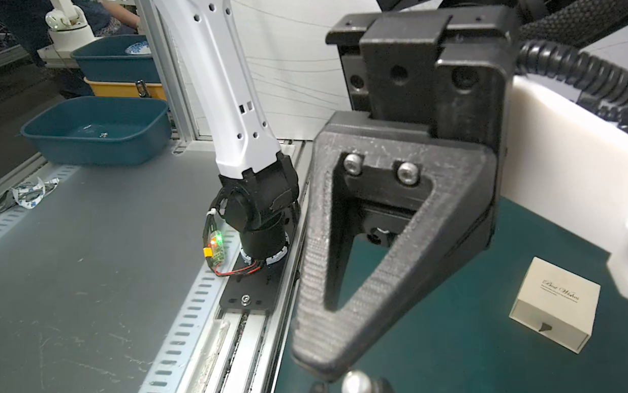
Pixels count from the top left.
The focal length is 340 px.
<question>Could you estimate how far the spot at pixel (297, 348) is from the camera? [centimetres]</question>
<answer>10.4 centimetres</answer>
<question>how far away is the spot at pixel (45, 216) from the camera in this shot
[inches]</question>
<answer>23.9 inches</answer>
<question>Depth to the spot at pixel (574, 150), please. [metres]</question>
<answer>0.101 metres</answer>
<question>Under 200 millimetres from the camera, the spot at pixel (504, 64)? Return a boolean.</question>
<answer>True</answer>
